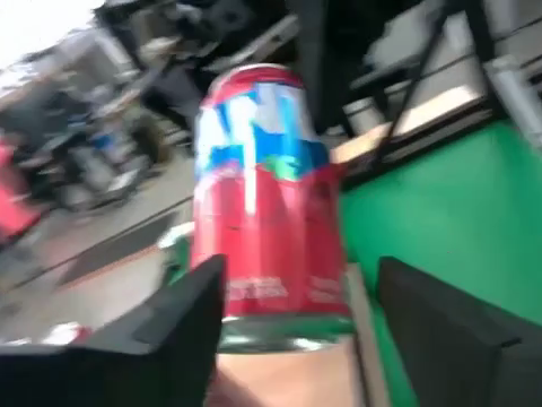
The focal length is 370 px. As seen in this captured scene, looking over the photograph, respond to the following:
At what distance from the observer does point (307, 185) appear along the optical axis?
0.137 m

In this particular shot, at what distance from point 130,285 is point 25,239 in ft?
9.140

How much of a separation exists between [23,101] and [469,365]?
4750mm

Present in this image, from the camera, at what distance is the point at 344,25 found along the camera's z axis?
179 mm

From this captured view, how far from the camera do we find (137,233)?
11.042 feet

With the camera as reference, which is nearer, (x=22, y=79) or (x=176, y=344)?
(x=176, y=344)

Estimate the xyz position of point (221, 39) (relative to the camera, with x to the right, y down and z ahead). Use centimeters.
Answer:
(-2.9, -9.6, 21.4)

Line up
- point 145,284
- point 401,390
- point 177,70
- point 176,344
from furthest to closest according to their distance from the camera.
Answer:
point 145,284
point 401,390
point 177,70
point 176,344

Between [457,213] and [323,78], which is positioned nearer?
[323,78]

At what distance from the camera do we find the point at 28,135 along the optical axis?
3.959 metres

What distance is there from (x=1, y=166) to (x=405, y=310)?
537.7 cm

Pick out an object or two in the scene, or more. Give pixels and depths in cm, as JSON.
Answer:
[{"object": "red can", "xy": [267, 204], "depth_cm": 12.9}]

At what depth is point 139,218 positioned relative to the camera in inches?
142.60

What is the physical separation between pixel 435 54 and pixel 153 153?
4394 mm

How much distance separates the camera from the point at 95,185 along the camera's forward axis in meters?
4.583

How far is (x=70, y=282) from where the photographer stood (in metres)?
3.353

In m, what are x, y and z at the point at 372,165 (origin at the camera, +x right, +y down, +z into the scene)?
(0.187, -0.070, 0.680)

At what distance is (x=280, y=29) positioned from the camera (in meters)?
0.202
